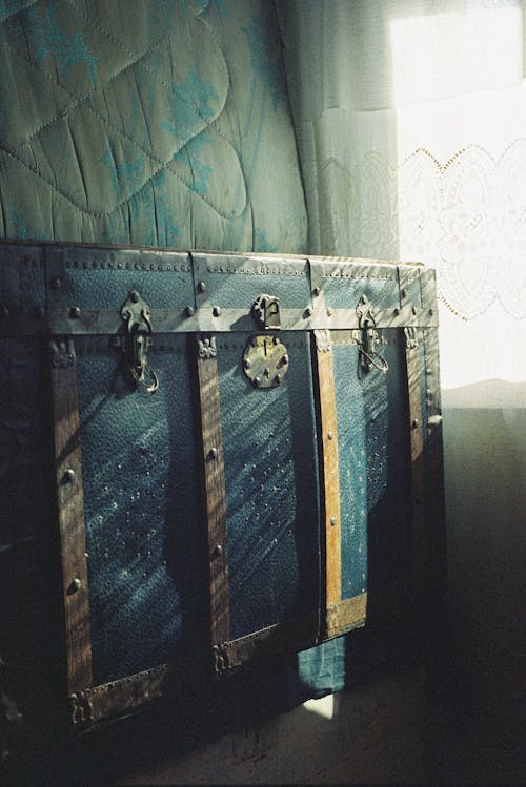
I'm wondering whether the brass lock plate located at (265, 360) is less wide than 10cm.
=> Yes
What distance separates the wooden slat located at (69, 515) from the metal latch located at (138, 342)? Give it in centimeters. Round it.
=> 23
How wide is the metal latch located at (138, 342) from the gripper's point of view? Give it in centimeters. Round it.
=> 5
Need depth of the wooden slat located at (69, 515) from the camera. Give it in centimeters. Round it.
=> 126
